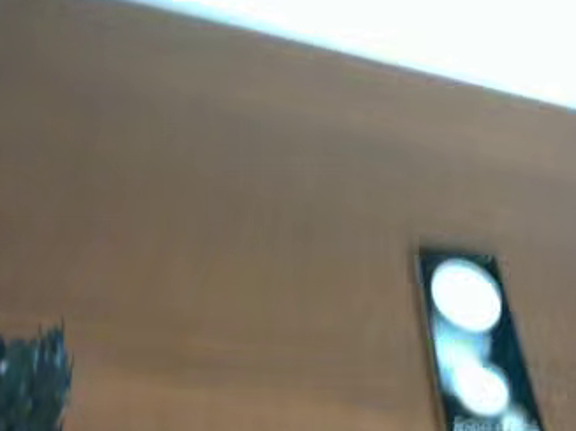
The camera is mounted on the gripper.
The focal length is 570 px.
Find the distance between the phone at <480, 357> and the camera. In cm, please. From where the picture was taken, the phone at <480, 357> is about 39.5 centimetres away.
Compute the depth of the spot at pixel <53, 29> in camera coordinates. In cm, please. The spot at pixel <53, 29> appears at a camera distance of 56.0 centimetres.
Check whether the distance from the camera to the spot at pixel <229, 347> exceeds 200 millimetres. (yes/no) yes
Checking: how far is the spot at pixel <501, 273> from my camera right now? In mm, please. The spot at pixel <501, 273> sits 459 millimetres from the camera.
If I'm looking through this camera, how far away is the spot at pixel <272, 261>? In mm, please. Looking through the camera, the spot at pixel <272, 261> is about 424 millimetres away.
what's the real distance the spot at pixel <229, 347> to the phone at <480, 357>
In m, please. The 3D distance between the spot at pixel <229, 347> and the phone at <480, 357> comes to 0.172 metres.
